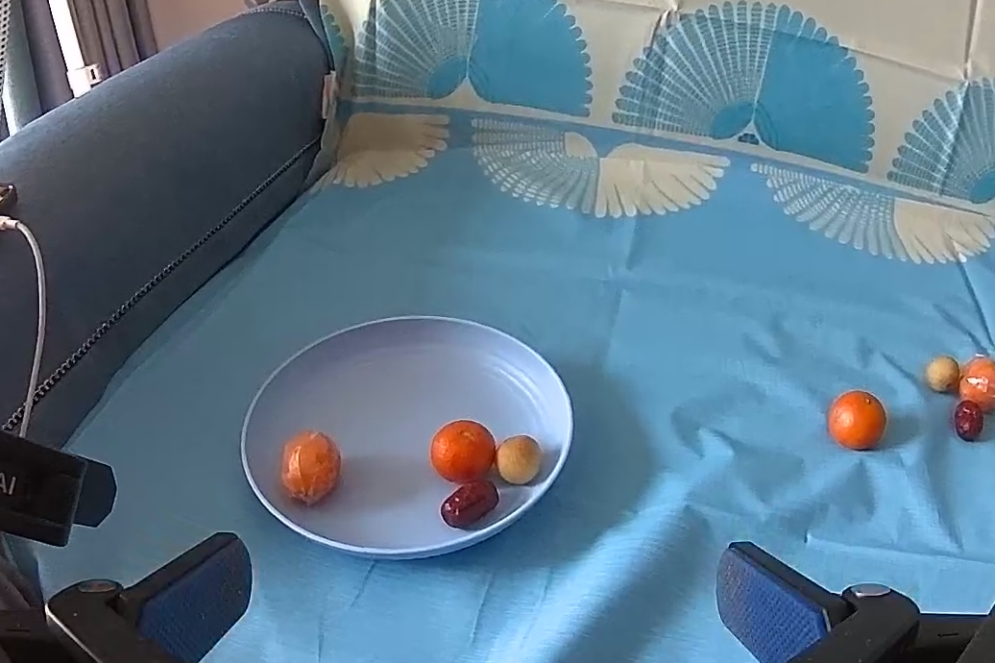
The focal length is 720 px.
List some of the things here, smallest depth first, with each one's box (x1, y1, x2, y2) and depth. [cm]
1. dark red date: [441, 479, 499, 529]; 37.9 cm
2. wrapped orange snack: [279, 430, 342, 505]; 38.8 cm
3. orange tangerine: [429, 420, 497, 484]; 39.8 cm
4. tan round nut: [496, 435, 542, 485]; 39.9 cm
5. orange tangerine: [827, 390, 887, 451]; 40.4 cm
6. dark red date: [954, 401, 985, 442]; 40.6 cm
7. tan round nut: [924, 356, 960, 393]; 44.0 cm
8. white round plate: [241, 317, 572, 559]; 46.5 cm

